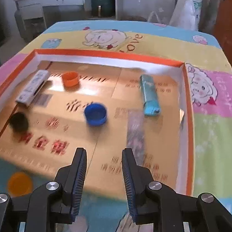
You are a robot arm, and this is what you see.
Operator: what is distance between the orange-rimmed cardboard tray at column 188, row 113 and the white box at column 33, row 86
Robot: 9.4 inches
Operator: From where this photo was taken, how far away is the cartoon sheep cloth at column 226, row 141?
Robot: 8.3 inches
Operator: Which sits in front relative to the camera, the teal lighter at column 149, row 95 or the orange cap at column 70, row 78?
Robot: The teal lighter
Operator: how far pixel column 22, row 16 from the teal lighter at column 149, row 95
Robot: 83.0 inches
